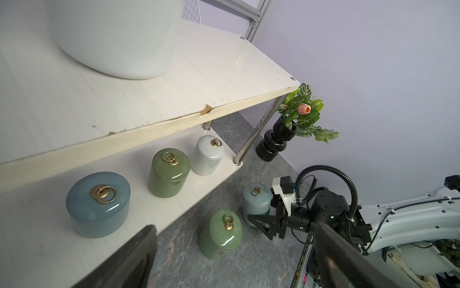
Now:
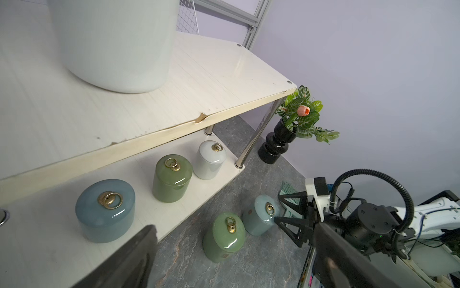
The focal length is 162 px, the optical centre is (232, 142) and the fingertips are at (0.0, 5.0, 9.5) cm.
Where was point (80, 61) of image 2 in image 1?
[74, 41]
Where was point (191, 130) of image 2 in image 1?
[195, 123]
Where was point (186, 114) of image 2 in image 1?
[191, 105]
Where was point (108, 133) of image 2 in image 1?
[105, 122]
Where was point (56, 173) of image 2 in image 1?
[44, 164]
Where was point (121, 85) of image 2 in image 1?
[121, 70]
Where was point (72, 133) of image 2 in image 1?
[64, 119]
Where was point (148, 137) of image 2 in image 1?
[150, 128]
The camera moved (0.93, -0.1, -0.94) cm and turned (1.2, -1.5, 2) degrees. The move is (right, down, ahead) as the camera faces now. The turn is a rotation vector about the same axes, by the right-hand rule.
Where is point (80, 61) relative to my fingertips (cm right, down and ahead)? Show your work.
In image 1: (74, 41)
Lens distortion: small
Without the rotation = (74, 41) rotated by (-1.2, 1.5, -2) degrees = (81, 53)
Parallax in y = 53 - 61 = -8 px, too small to triangulate
Depth: about 10.6 cm
Right of the camera: about -10.0 cm
Down from the camera: about -4.9 cm
From the fingertips = (right, down, depth) - fingertips = (-10.0, -4.9, 10.6) - (0.0, 5.0, 9.5) = (-10.0, -9.9, 1.1) cm
Between the fingers? no
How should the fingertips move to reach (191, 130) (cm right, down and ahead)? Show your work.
In image 1: (195, 123)
Lens distortion: small
Without the rotation = (195, 123) rotated by (-1.2, 1.5, -2) degrees = (199, 128)
Parallax in x = 199 - 191 = 8 px, too small to triangulate
Depth: about 14.8 cm
Right of the camera = (x - centre x) * depth / focal length = (191 - 232) * 14.8 / 162 = -3.7 cm
Down from the camera = (y - centre y) * depth / focal length = (130 - 142) * 14.8 / 162 = -1.1 cm
From the fingertips = (right, down, depth) - fingertips = (-3.7, -1.1, 14.8) - (0.0, 5.0, 9.5) = (-3.7, -6.1, 5.3) cm
Between the fingers? no
